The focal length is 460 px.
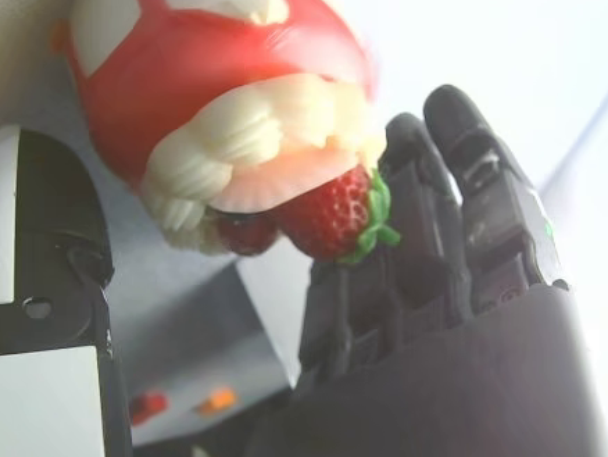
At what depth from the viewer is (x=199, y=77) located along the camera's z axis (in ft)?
0.277

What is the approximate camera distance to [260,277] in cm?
23.8

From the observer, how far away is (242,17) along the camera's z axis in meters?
0.082

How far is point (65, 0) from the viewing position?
0.103m

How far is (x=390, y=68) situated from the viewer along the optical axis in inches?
6.86

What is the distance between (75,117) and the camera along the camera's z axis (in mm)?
128

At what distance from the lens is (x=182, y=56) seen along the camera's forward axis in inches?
3.29

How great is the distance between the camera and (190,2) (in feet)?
0.275

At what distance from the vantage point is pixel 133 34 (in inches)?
3.41

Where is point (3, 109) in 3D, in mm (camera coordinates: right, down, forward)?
(-70, -27, 116)
